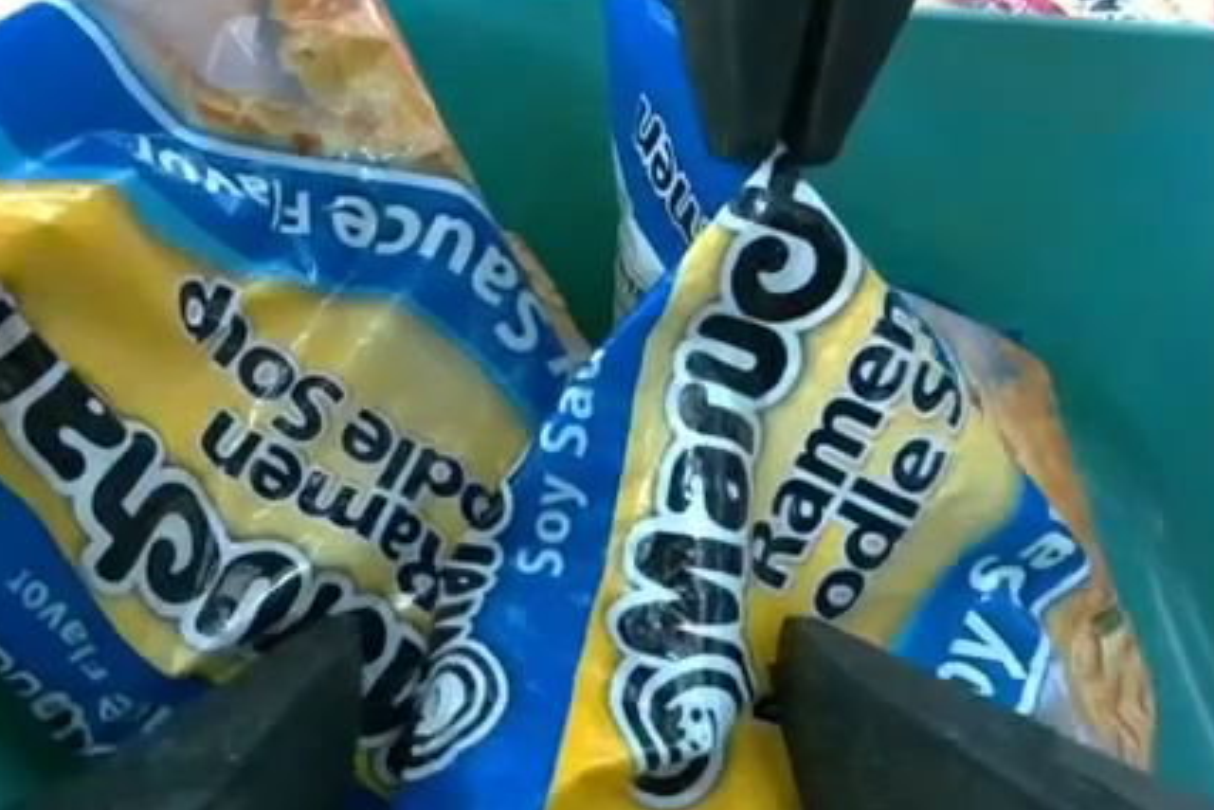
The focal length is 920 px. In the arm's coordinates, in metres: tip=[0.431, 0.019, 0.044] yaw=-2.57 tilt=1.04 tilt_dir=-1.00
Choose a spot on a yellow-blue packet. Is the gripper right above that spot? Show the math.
Yellow-blue packet: pixel (800, 456)
Going straight down, the gripper lands at: (574, 655)
Offset right in the image ≈ 0.023 m
Offset up in the image ≈ 0.012 m
Image right, in the arm's axes = (cos(yaw), sin(yaw)) = (cos(-2.57), sin(-2.57)) = (-0.841, -0.541)
Image up, in the arm's axes = (-sin(yaw), cos(yaw)) = (0.541, -0.841)
Move = offset right × image right + offset up × image up = 0.023 × (-0.841, -0.541) + 0.012 × (0.541, -0.841) = (-0.013, -0.023) m
Target = tip + move = (0.431, 0.019) + (-0.013, -0.023) = (0.418, -0.004) m
Distance to move = √((-0.013)² + (-0.023)²) = 0.026 m
Lined up (within 0.02 m)? 0.026 ≥ 0.02, so no
